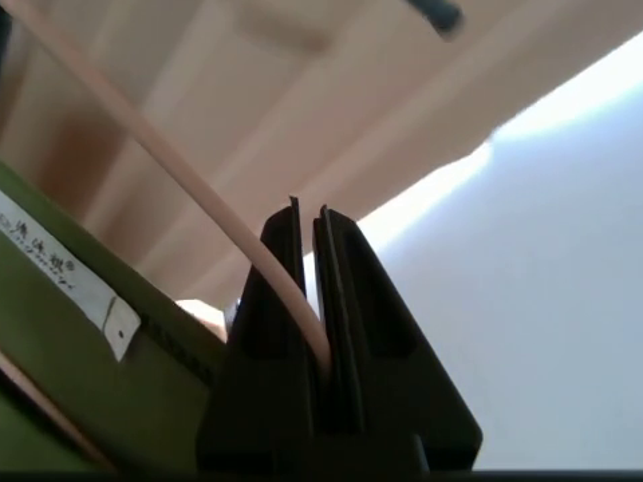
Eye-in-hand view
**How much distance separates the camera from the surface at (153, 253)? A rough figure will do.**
1.06 m

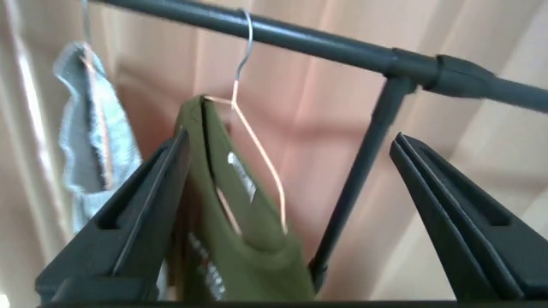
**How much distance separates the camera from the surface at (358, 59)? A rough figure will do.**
0.25 m

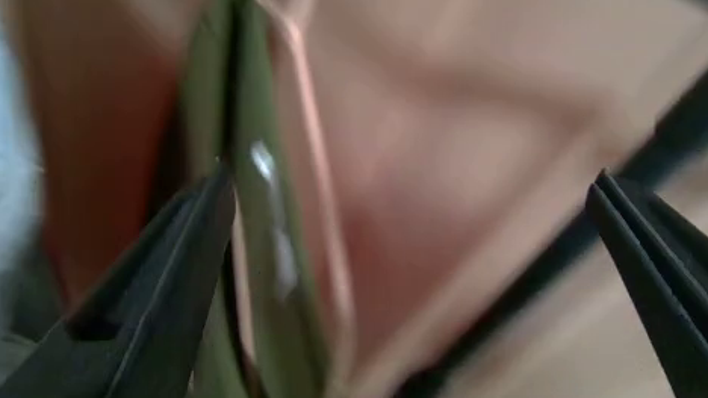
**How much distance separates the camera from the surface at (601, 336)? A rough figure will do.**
0.63 m

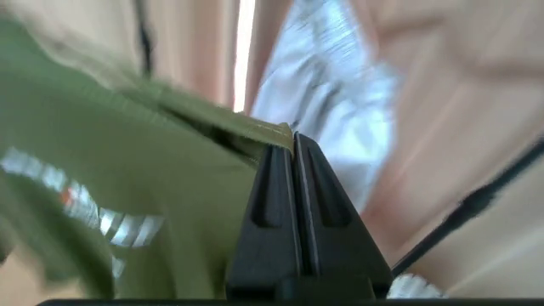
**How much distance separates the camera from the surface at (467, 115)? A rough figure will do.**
0.57 m

